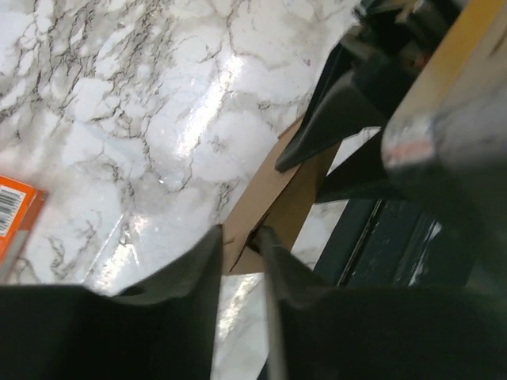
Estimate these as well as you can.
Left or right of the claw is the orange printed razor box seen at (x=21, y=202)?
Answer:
For the orange printed razor box seen at (x=21, y=202), it's left.
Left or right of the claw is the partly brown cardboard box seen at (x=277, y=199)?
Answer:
For the partly brown cardboard box seen at (x=277, y=199), it's right.
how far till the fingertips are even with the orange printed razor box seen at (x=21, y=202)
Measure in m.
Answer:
0.064 m ahead.
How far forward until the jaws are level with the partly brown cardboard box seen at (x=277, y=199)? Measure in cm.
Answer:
The partly brown cardboard box seen at (x=277, y=199): 2.4 cm.
